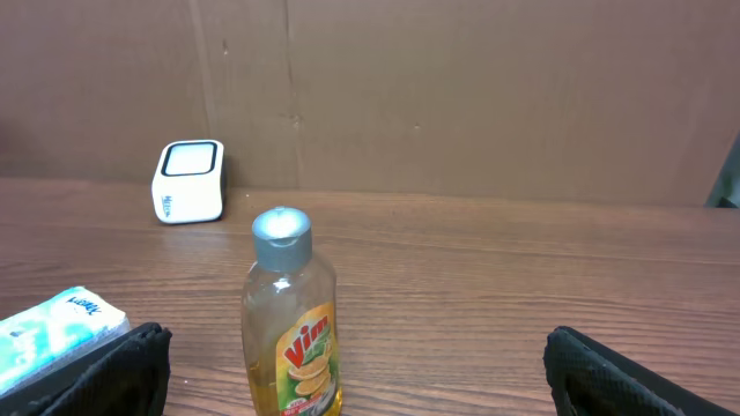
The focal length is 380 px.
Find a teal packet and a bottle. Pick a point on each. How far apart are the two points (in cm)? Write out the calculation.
Teal packet: pixel (67, 325), depth ~ 19.9 cm
Bottle: pixel (289, 317), depth ~ 20.6 cm
Offset in the image plane ~ 11.8 cm
Depth offset = 20.6 - 19.9 = 0.7 cm
Distance = sqrt(offset in the image plane**2 + depth offset**2) = sqrt(11.8**2 + 0.7**2) = 11.8 cm
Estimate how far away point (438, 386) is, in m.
0.29
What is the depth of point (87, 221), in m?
0.54
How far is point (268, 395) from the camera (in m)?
0.23
